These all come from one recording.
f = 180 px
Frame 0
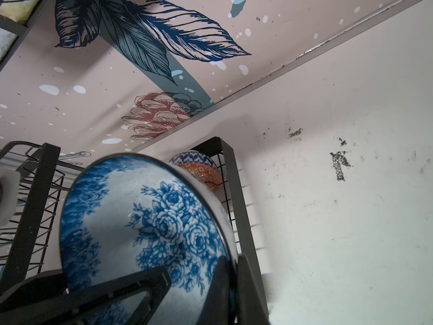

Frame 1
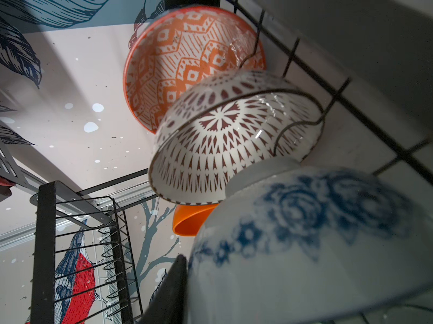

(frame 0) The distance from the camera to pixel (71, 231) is 13.6 centimeters.
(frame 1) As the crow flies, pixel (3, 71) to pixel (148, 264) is 60.2 centimeters.
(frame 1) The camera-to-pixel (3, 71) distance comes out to 28.3 centimeters.
